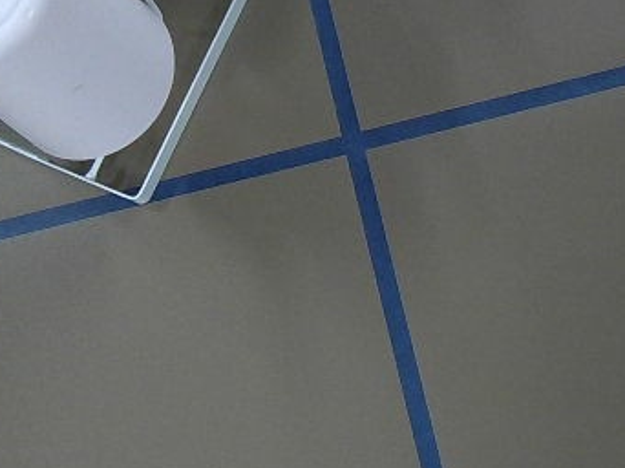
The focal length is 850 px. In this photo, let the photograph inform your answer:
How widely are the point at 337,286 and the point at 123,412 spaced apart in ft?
0.40

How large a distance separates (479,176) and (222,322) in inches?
5.83

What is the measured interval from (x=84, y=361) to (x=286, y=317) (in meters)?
0.10

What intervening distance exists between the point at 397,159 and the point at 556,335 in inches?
4.61

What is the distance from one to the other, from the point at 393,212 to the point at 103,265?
15.0 centimetres

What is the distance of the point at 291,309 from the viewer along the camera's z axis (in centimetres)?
42.5

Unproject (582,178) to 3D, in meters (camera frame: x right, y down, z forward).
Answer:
(0.134, -0.028, 0.414)

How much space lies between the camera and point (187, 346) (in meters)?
0.43

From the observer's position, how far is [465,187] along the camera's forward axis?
421mm

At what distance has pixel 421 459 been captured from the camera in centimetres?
40.8

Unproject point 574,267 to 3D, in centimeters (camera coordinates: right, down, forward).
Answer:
(12.9, 1.7, 40.9)

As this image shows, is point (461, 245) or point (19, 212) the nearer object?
point (461, 245)

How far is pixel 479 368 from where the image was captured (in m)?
0.41

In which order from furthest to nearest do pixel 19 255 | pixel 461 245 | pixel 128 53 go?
pixel 19 255
pixel 461 245
pixel 128 53

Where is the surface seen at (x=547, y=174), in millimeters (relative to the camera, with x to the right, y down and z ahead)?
(117, -30, 417)

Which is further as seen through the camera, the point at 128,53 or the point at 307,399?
the point at 307,399

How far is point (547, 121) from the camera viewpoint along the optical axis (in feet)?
1.38

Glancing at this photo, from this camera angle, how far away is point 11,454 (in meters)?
0.43

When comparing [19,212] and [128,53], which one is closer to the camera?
[128,53]

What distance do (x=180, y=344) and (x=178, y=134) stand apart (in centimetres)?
10.7

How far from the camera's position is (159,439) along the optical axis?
0.43 metres

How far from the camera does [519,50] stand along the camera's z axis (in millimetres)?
426

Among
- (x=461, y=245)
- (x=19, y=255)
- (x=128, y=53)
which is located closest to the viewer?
(x=128, y=53)
